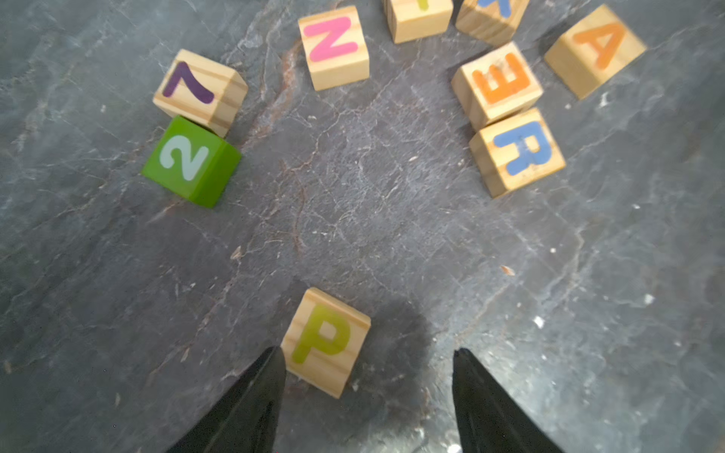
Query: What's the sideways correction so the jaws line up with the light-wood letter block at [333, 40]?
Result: Left by 0.016 meters
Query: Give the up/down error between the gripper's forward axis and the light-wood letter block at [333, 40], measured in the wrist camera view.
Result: Up by 0.106 meters
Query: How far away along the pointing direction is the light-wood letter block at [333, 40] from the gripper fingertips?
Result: 0.085 meters
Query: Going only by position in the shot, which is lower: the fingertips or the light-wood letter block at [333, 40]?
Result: The fingertips
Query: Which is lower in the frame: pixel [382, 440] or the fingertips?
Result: Pixel [382, 440]
